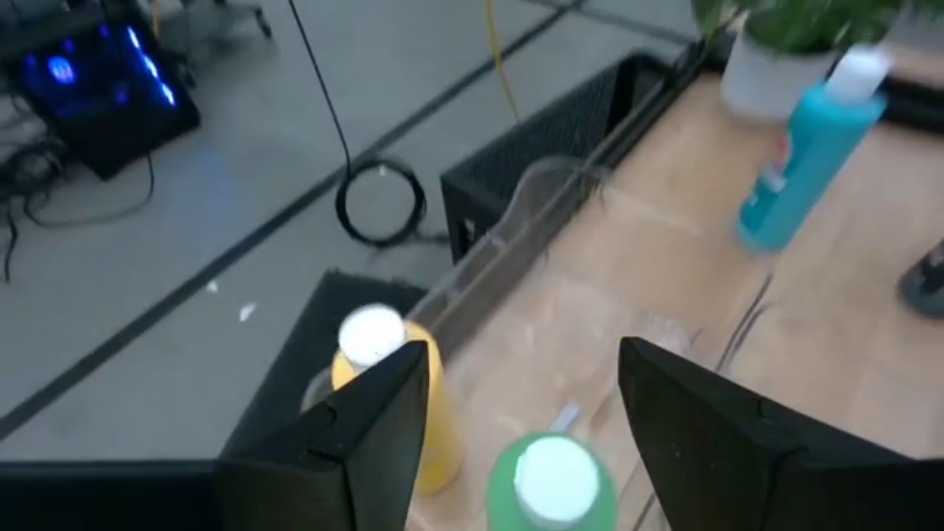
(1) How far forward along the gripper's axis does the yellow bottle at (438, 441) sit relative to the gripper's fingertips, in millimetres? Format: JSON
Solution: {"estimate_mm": 112}
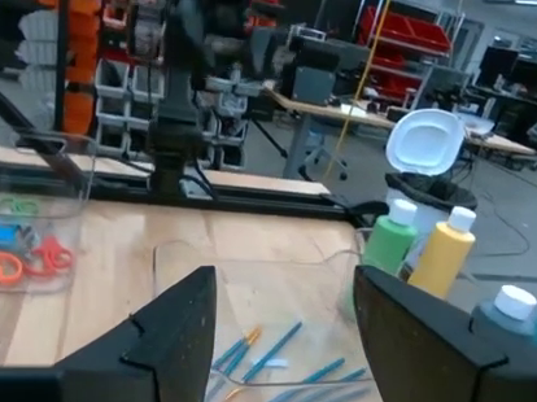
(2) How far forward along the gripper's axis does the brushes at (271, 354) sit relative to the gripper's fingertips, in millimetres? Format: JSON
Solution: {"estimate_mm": 279}
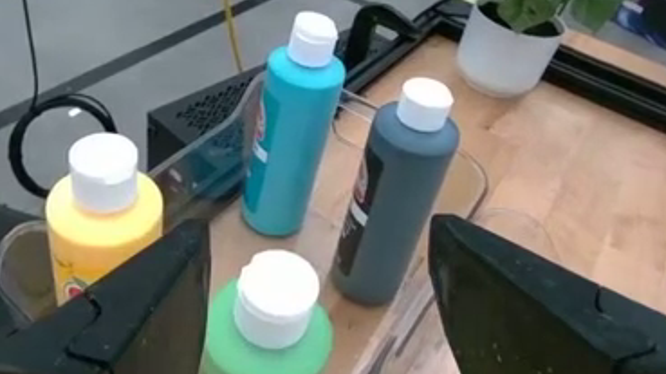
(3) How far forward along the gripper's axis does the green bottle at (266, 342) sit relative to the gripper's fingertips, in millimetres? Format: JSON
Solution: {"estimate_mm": 65}
